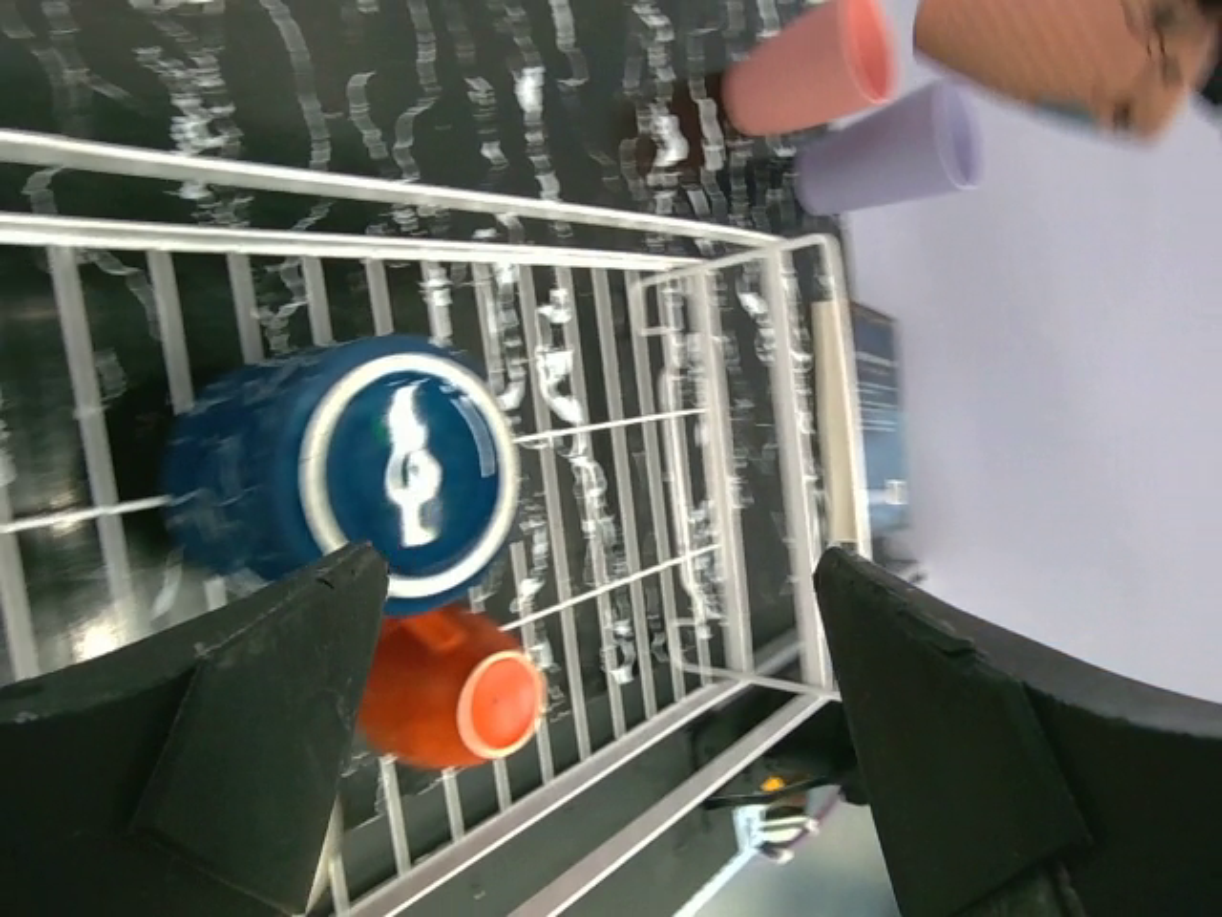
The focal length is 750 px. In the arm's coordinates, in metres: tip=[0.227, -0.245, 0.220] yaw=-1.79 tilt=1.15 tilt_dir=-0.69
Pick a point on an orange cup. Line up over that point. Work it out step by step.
Orange cup: pixel (455, 696)
Going straight down, the gripper lands at: (230, 539)
Gap right in the image ~ 0.044 m
Gap up in the image ~ -0.053 m
Image right, in the arm's axes = (cos(yaw), sin(yaw)) = (cos(-1.79), sin(-1.79)) = (-0.217, -0.976)
Image up, in the arm's axes = (-sin(yaw), cos(yaw)) = (0.976, -0.217)
Move = gap right * image right + gap up * image up = 0.044 * (-0.217, -0.976) + (-0.053) * (0.976, -0.217) = (-0.061, -0.031) m
Target = tip + move = (0.227, -0.245) + (-0.061, -0.031) = (0.166, -0.276) m
Length of the move = sqrt((-0.061)**2 + (-0.031)**2) = 0.068 m
Already lined up (within 0.02 m)? 0.068 >= 0.02, so no
